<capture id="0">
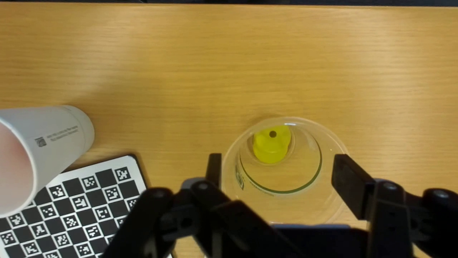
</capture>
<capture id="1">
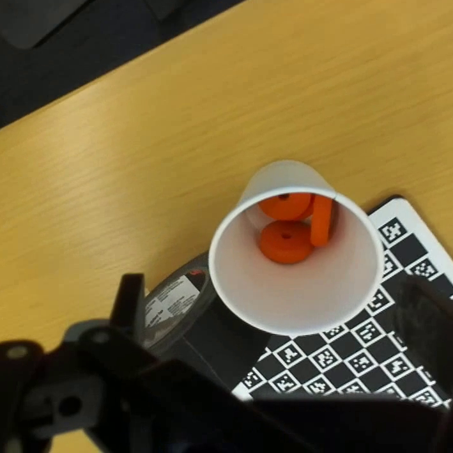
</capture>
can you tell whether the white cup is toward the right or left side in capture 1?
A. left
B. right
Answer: B
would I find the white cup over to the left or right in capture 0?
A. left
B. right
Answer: A
